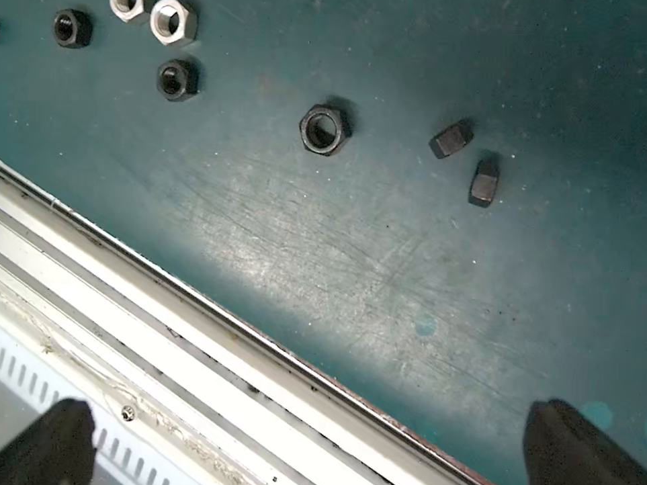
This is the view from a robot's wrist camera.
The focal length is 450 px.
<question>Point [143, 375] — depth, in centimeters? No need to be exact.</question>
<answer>31</answer>
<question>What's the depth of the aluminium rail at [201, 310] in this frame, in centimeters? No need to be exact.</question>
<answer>29</answer>
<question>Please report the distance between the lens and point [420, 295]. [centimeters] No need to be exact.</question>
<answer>25</answer>
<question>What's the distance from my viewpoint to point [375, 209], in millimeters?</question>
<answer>242</answer>
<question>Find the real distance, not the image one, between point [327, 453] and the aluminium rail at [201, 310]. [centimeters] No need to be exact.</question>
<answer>11</answer>
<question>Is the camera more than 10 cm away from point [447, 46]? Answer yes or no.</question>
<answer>yes</answer>
